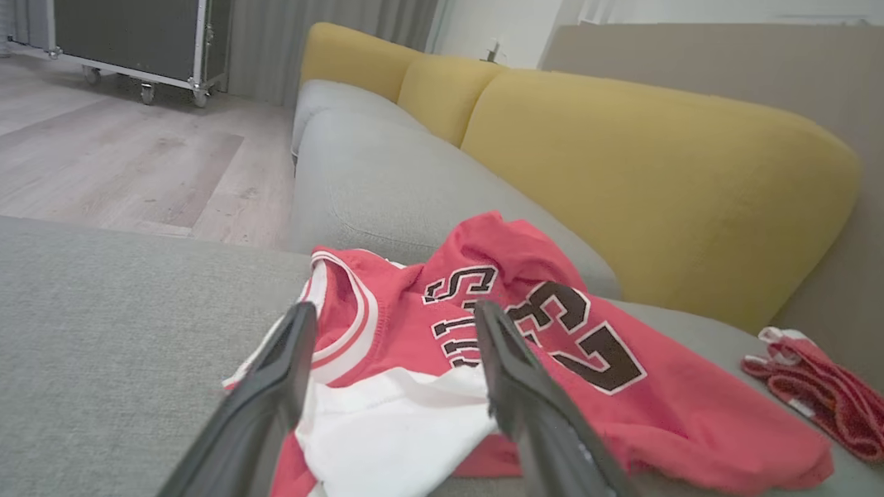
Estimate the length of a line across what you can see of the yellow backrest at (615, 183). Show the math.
Actual size ~ 111.2 cm
Endpoints: (461, 144), (833, 238)
Apparent size = sqrt((833 - 461)**2 + (238 - 144)**2) = 384 px
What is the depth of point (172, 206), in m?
1.20
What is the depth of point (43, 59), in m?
2.38
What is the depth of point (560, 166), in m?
1.02
